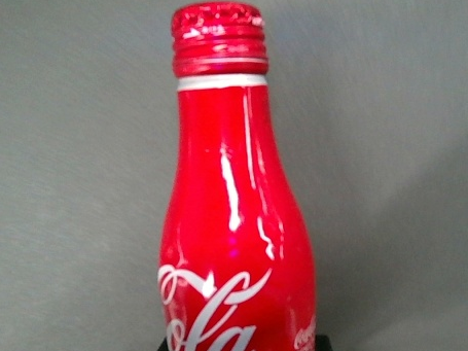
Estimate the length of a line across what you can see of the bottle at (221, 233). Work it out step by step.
True span ≈ 4.1 cm
Edges: (162, 235), (305, 232)
Span in the image = √((305 − 162)² + (235 − 232)²) = 143 px
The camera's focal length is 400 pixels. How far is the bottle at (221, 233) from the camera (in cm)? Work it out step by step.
Distance from the camera = focal length × true span / span in the image = 400 × 4.1 / 143 = 11.5 cm
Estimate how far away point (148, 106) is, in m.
0.155
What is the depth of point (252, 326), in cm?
10.8
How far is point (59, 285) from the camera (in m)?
0.172
